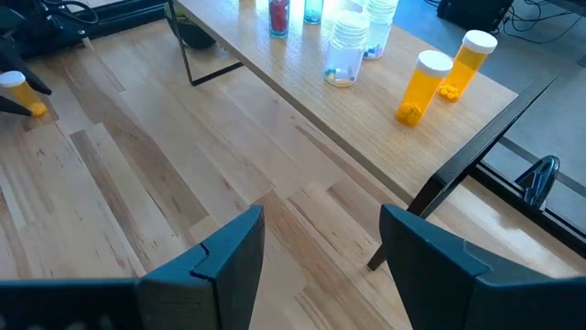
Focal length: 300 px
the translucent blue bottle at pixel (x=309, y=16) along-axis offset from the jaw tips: 29.9 cm
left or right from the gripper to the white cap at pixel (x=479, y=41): Right
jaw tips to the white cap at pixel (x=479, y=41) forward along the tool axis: 17.4 cm
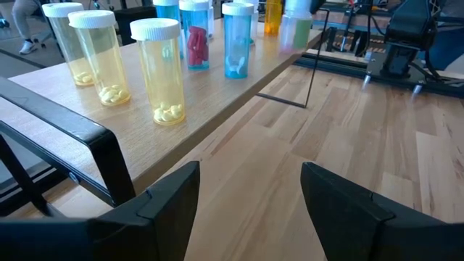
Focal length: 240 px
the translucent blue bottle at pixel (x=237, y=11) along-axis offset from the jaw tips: 11.8 cm
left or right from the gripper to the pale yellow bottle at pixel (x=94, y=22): Left
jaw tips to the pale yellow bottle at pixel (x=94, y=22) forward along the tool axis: 6.1 cm
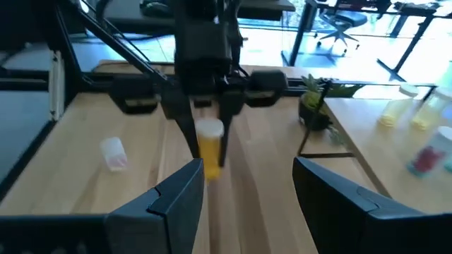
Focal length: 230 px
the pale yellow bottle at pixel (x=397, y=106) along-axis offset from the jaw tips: 22.1 cm
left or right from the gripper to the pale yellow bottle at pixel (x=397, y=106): Right
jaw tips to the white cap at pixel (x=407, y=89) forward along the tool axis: 21.3 cm
